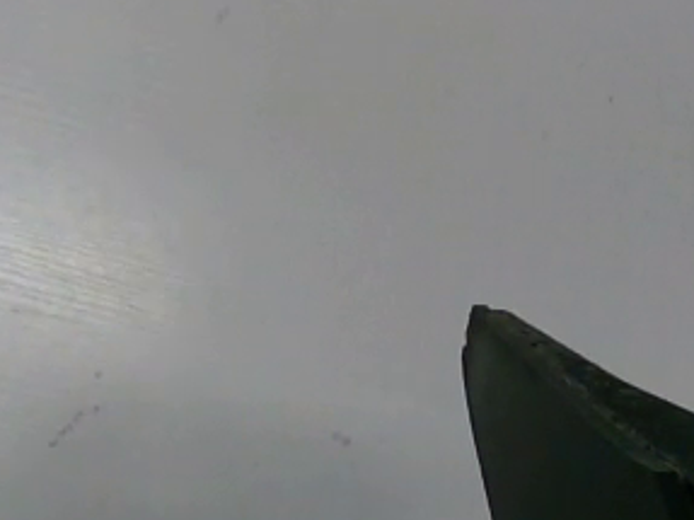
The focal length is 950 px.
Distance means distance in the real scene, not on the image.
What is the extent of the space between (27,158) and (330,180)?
0.146 metres

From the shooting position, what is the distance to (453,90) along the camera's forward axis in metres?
0.488

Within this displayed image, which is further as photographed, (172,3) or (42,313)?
(172,3)

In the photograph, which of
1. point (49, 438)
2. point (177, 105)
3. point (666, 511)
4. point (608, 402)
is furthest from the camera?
point (177, 105)

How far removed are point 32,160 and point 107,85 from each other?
5.1 cm

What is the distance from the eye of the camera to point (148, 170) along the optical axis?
44.6 centimetres

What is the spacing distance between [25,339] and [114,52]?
14.4cm

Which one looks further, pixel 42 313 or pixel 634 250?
pixel 634 250

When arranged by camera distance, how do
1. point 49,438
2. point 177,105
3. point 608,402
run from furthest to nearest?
point 177,105 > point 49,438 > point 608,402

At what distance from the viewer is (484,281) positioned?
0.481 meters

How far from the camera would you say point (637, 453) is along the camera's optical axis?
90 mm

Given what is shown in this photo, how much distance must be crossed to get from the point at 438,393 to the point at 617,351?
0.315 ft

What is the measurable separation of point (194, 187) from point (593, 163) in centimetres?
20.6

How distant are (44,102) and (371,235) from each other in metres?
0.170

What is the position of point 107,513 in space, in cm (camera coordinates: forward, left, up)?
(42.7, 10.9, -11.5)

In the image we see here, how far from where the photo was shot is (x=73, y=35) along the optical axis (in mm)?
443

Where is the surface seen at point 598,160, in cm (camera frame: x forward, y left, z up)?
(50.3, -12.8, 5.2)

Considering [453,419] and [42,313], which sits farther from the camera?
[453,419]

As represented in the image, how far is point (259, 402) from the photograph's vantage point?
0.449 metres

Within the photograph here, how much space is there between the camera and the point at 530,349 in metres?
0.123

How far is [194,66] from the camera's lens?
456mm

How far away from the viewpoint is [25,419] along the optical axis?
0.422 m

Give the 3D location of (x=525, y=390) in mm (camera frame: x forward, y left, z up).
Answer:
(121, -22, -16)
